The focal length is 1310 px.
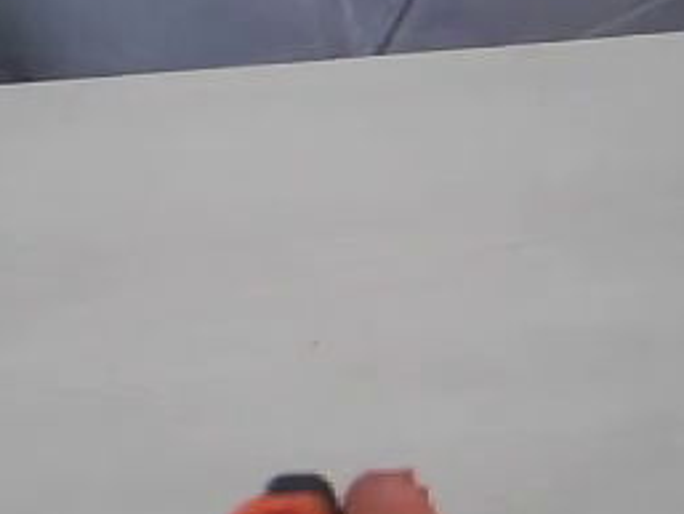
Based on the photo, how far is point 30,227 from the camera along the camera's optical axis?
55.4 centimetres

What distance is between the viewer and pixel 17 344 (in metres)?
0.482

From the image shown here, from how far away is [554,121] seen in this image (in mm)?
623

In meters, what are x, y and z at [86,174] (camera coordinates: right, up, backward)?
(-0.116, 0.038, -0.594)

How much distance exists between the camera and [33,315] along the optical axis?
498 millimetres

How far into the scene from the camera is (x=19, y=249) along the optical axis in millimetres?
539

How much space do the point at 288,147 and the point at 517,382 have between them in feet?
0.655

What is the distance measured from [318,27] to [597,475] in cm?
48.4

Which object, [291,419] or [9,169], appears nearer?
[291,419]

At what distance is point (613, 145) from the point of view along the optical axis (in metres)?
0.600

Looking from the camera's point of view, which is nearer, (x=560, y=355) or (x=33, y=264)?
(x=560, y=355)

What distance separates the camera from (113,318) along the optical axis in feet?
1.623

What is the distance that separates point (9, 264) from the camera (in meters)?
0.530

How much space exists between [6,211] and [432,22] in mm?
365

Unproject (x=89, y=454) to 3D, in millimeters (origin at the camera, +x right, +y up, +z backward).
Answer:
(-82, -64, -429)

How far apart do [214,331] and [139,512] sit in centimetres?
9.5

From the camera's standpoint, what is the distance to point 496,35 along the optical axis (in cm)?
84.8

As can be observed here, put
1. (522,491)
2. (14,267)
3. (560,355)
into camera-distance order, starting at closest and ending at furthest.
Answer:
1. (522,491)
2. (560,355)
3. (14,267)

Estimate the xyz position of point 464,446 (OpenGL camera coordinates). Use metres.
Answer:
(0.040, -0.061, -0.427)

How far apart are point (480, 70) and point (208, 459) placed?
0.321m

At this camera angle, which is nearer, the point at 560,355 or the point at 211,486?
the point at 211,486

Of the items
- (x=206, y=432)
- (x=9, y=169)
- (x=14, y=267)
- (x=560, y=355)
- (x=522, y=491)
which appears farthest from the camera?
(x=9, y=169)

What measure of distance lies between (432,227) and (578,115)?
12.7 centimetres
